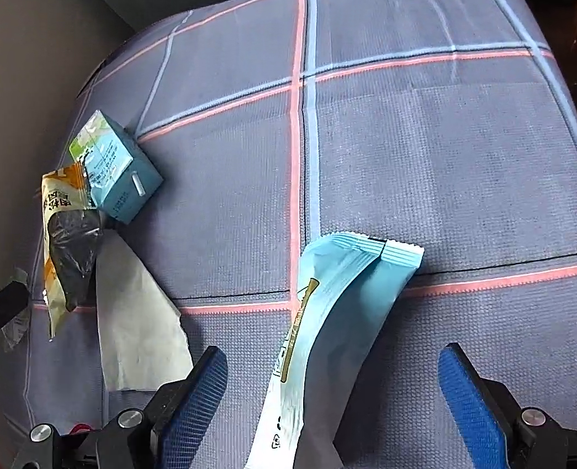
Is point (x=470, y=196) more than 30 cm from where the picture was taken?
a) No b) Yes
a
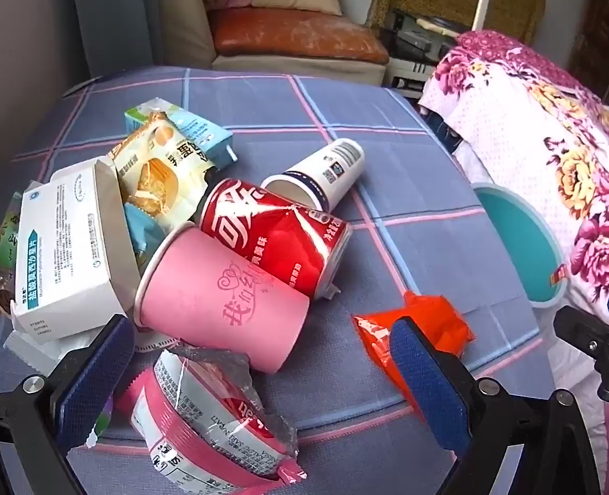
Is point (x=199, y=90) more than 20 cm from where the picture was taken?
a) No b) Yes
b
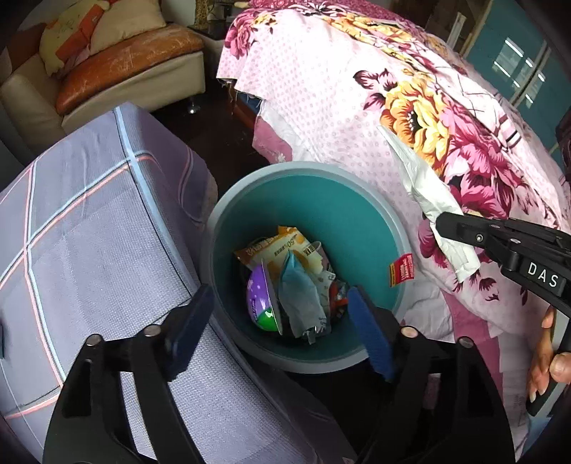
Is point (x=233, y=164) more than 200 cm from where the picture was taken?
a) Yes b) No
b
